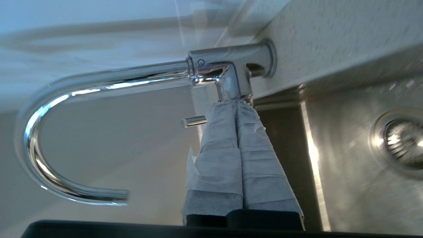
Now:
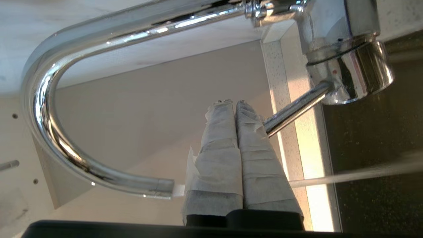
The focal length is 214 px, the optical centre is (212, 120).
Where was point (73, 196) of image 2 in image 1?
out of view
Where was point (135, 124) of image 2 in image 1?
[70, 158]
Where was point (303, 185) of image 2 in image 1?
hidden
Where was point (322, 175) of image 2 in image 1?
hidden
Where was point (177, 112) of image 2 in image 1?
[117, 146]
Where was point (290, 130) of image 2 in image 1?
hidden
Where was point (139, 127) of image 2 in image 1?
[75, 161]
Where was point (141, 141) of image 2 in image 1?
[76, 176]
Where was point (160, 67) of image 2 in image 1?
[103, 105]
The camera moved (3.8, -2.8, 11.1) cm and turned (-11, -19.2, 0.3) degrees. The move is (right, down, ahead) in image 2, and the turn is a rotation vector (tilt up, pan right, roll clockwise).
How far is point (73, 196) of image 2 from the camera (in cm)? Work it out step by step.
Same point in image 1: out of view, so can't triangulate
Depth ≈ 66.8 cm
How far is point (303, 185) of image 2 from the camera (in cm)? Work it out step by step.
Same point in image 1: hidden, so can't triangulate
Depth ≈ 57.0 cm
